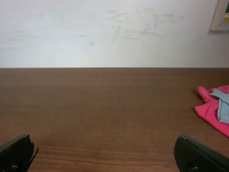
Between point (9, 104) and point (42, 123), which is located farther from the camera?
point (9, 104)

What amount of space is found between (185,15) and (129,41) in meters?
0.21

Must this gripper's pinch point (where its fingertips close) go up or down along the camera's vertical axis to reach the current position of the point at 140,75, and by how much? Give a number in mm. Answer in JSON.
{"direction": "up", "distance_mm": 73}

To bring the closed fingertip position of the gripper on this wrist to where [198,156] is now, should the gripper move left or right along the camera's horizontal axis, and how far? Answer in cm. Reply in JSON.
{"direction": "right", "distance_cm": 4.7}

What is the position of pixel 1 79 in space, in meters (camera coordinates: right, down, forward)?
(-0.413, -0.025, 0.532)

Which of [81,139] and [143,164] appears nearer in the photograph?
[143,164]

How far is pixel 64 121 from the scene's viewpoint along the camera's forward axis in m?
0.35

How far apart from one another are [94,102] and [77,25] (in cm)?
30.5

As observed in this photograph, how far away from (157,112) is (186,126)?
0.07 meters

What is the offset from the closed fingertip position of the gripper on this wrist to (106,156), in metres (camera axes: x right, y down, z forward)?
(-0.007, 0.090, 0.179)

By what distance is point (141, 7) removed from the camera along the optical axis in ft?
1.73

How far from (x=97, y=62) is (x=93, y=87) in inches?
6.50

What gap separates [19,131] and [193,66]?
624 mm

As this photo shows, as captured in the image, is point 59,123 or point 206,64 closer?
point 59,123

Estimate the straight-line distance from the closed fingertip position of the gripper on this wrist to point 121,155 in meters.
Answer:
0.20

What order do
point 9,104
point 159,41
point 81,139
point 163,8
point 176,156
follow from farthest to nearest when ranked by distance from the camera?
point 159,41, point 163,8, point 9,104, point 81,139, point 176,156

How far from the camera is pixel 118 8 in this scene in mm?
528

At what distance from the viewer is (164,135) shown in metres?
0.32

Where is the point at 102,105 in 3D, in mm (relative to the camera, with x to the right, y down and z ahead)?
(-32, 52, 404)

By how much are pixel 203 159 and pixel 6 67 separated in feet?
2.45

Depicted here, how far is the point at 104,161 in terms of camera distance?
0.27 metres

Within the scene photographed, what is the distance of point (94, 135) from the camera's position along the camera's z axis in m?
0.32

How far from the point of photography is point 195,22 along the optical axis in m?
0.55

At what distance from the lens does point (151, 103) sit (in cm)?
41.6

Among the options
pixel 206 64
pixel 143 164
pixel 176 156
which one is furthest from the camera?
pixel 206 64

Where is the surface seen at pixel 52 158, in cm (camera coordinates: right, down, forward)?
(-11.0, 12.8, 26.6)

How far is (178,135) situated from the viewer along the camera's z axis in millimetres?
322
